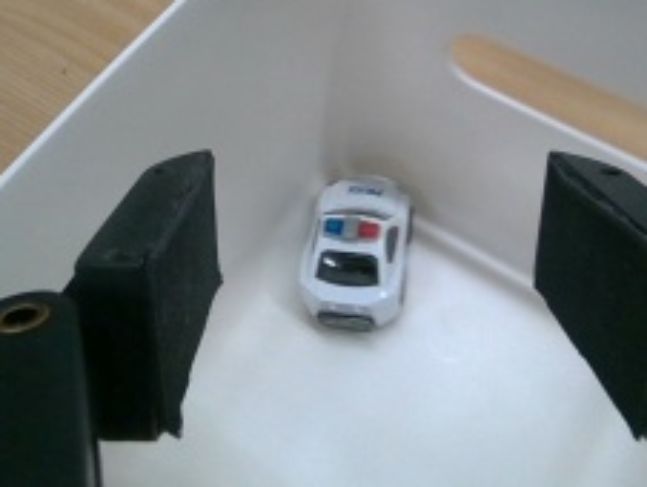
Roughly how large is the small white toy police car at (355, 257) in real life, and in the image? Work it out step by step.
True span: about 6.2 cm
Edge pixels: (348, 328), (363, 180)
Span in pixels = sqrt((363 - 348)^2 + (328 - 180)^2) = 149 px
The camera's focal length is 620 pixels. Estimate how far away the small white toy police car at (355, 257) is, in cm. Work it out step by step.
Depth = focal length * true span / span in pixels = 620 * 6.2 / 149 = 25.8 cm
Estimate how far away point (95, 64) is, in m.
0.345
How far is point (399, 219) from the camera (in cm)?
25.7
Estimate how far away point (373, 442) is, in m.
0.235
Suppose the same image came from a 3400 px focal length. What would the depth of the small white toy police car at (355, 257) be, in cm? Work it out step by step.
Depth = focal length * true span / span in pixels = 3400 * 6.2 / 149 = 141.5 cm
